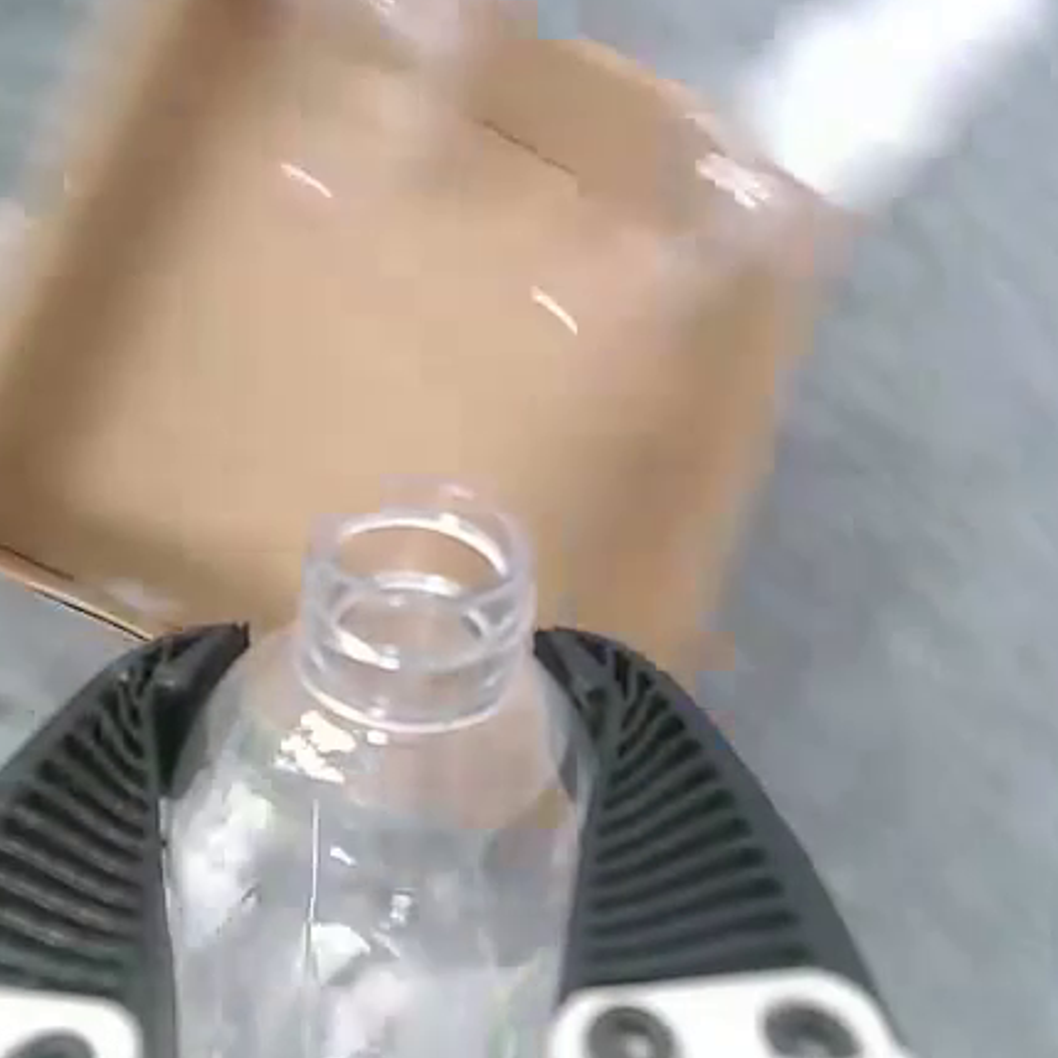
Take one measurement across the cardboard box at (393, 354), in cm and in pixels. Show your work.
Real span ≈ 17.1 cm
Edge pixels: (50, 190), (735, 518)
Apparent span = √((735 − 50)² + (518 − 190)²) = 759 px
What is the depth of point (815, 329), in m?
0.312
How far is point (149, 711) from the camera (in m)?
0.111
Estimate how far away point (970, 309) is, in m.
0.324
